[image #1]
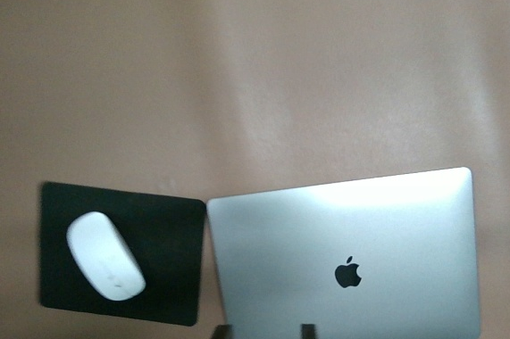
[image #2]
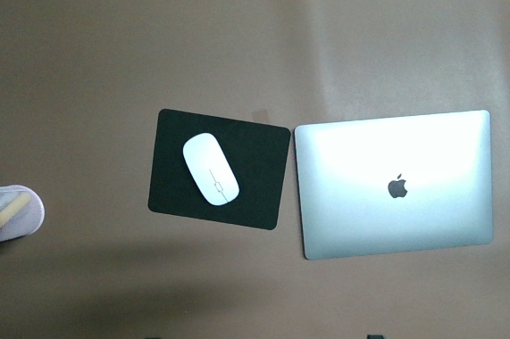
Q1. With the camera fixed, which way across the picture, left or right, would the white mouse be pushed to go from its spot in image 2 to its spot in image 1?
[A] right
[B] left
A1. B

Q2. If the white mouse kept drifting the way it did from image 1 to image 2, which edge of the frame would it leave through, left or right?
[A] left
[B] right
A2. B

